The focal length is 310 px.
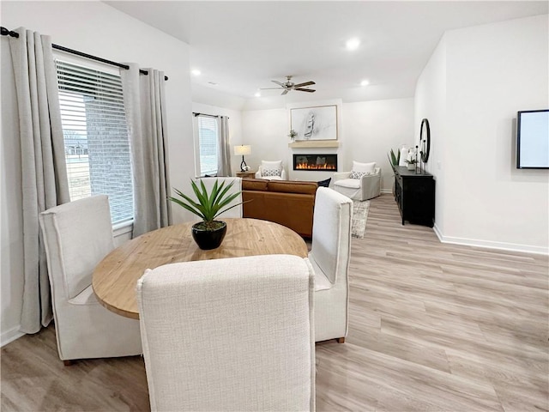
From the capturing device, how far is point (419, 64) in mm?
5203

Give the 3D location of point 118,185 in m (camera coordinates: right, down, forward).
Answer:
(-1.59, -0.21, 3.15)

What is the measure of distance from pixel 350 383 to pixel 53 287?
68.8 inches

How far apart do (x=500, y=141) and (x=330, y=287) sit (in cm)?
308

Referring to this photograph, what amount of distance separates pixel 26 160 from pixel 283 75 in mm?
4627

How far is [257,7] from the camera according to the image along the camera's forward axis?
9.69 ft

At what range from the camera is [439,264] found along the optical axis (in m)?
3.33

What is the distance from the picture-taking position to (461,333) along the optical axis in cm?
213

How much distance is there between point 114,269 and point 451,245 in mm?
3825

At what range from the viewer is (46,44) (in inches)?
88.4

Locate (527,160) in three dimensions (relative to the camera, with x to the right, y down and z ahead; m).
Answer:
(2.76, -0.49, 3.38)

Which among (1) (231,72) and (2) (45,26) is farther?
(1) (231,72)

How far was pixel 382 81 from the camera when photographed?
6461 millimetres

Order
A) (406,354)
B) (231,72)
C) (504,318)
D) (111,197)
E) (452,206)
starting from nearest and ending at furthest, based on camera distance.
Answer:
(406,354) → (504,318) → (111,197) → (452,206) → (231,72)

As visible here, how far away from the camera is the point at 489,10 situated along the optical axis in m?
3.13

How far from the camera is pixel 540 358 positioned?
73.7 inches

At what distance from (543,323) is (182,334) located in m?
2.64

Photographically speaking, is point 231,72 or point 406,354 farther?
point 231,72

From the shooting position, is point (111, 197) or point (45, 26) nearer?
point (45, 26)

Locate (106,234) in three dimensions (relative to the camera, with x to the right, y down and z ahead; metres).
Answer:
(-1.15, 0.20, 2.11)

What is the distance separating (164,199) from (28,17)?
183cm

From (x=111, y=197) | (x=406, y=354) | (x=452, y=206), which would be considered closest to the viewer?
(x=406, y=354)

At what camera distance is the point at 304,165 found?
8.66m
